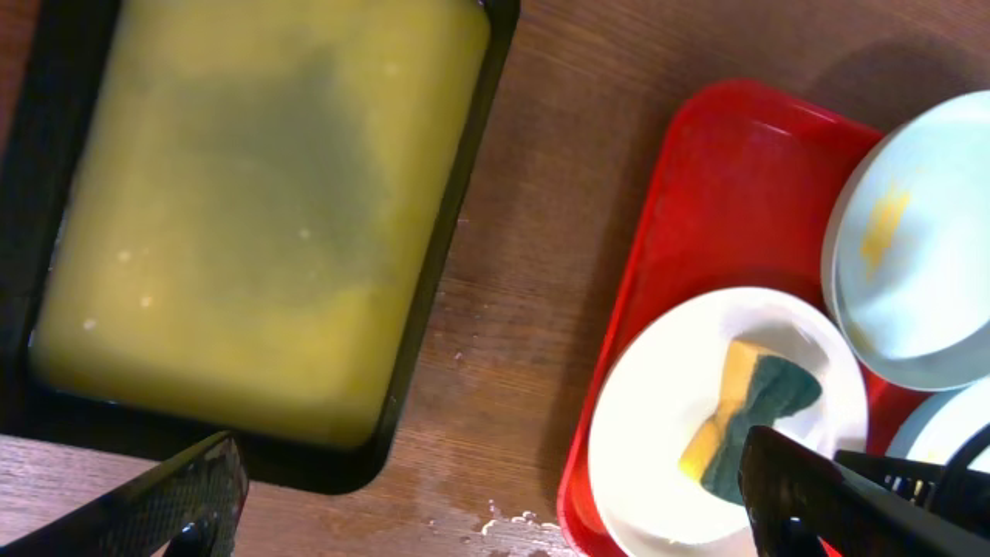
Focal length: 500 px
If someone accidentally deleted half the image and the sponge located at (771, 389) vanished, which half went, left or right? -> Right.
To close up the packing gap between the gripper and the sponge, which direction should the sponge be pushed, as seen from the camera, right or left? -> Left.
